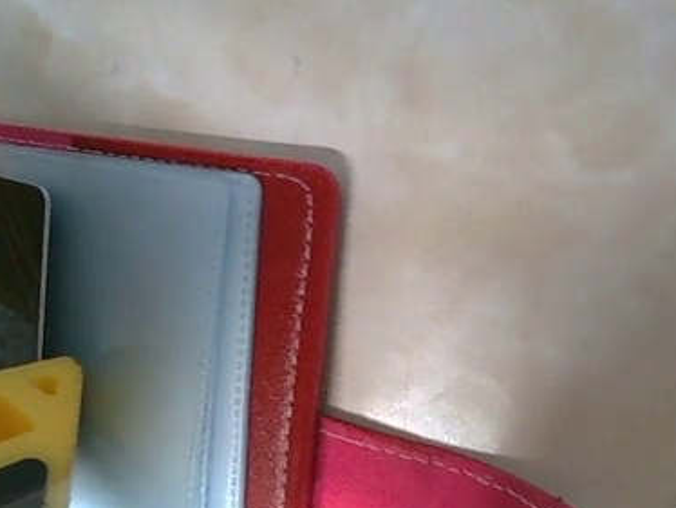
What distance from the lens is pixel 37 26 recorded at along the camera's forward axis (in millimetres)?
148

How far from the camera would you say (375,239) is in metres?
0.11

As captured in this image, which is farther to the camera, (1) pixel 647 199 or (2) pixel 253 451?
(2) pixel 253 451

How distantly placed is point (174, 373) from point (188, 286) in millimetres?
16

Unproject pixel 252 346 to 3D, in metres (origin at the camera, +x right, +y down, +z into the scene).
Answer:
(-0.014, 0.016, 0.122)

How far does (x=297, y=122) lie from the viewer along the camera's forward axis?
0.390 feet

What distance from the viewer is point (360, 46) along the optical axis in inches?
4.40

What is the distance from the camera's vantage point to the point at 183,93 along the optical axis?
13.0 cm

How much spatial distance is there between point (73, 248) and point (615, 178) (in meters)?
0.10

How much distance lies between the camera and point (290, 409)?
120 mm

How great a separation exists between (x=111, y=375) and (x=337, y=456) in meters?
0.05

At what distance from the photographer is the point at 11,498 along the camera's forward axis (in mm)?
97

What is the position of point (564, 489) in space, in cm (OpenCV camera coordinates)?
(3.3, 3.5, 10.0)

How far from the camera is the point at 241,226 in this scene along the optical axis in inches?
4.72

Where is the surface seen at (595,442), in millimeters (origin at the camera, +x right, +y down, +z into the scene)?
(37, 27, 98)

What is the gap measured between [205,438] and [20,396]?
31 mm

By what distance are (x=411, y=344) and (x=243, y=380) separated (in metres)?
0.03

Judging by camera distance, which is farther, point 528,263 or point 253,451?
point 253,451

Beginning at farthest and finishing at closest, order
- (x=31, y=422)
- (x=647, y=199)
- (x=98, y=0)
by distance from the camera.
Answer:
(x=98, y=0), (x=31, y=422), (x=647, y=199)

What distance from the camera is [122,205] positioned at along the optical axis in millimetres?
132

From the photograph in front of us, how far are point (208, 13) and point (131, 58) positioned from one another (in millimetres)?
19

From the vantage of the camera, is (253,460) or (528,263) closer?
(528,263)

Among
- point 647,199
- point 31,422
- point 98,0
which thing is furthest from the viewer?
point 98,0
